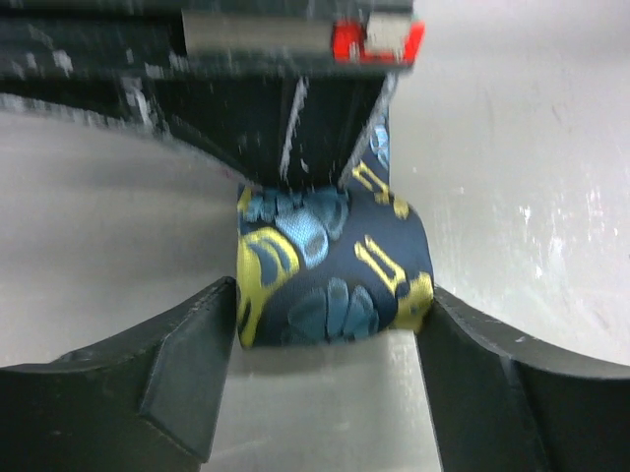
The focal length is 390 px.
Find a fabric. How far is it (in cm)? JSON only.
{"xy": [333, 269], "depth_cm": 11.4}
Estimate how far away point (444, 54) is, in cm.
20.1
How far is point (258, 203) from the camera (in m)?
0.12
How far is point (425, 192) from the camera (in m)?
0.18
